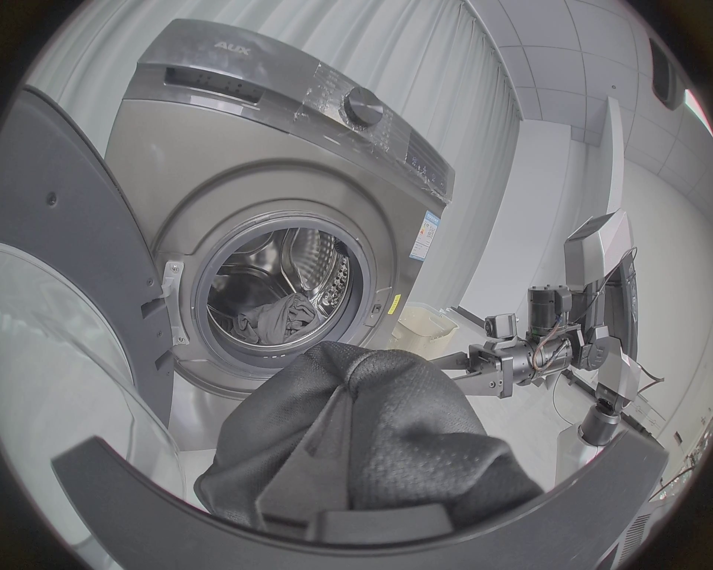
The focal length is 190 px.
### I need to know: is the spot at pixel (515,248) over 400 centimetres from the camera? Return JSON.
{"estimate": false}

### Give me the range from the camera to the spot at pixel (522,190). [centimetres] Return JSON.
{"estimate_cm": 168}

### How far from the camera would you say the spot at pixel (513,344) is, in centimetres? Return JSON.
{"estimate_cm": 20}

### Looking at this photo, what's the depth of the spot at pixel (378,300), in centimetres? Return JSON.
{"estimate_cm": 43}

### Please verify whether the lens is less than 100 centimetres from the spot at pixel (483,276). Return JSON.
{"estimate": false}

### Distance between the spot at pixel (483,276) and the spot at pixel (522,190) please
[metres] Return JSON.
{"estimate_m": 1.17}

